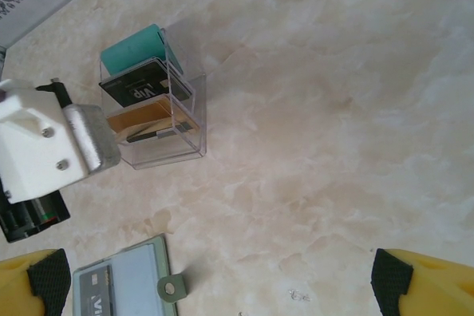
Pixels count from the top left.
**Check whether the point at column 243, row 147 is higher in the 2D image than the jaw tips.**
Yes.

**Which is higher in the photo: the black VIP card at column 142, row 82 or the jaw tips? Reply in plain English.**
The black VIP card at column 142, row 82 is higher in the photo.

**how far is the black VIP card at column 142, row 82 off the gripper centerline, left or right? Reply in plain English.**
I'd say 0.078 m left.

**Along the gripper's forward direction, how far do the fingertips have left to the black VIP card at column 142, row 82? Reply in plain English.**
The black VIP card at column 142, row 82: 0.247 m.

